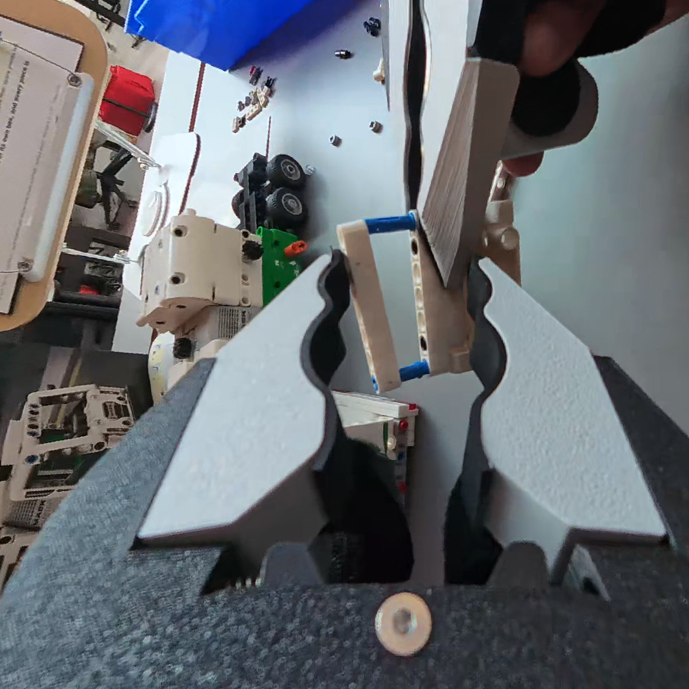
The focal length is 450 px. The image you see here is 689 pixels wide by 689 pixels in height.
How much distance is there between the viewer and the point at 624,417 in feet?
0.25

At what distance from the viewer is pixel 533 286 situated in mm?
202

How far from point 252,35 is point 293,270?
30.6 cm

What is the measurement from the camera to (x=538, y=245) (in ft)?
0.66

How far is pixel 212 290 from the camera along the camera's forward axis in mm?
290

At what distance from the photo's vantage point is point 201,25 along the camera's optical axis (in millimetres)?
457

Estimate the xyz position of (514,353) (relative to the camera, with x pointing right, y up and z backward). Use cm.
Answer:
(3.6, -0.2, -9.1)

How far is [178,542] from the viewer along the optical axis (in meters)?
0.07

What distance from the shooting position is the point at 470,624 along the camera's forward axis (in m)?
0.05

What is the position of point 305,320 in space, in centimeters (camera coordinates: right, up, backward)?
(-0.8, 0.6, -10.7)

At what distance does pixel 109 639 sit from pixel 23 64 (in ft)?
1.97

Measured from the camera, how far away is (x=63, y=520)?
7.3 cm

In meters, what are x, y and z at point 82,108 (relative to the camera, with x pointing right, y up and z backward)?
(-0.259, 0.242, -0.485)

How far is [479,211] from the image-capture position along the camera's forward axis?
123mm
